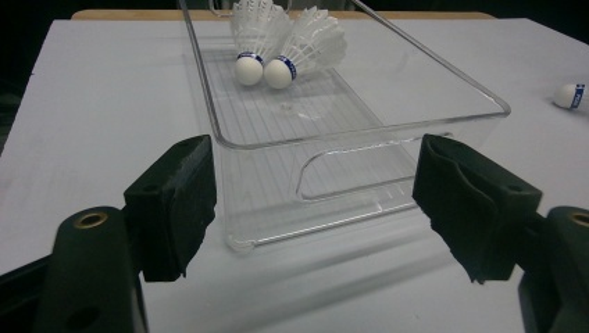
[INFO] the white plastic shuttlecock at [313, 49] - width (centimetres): 4.9
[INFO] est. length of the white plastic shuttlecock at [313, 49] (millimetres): 70
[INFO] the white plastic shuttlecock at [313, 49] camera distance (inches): 10.9
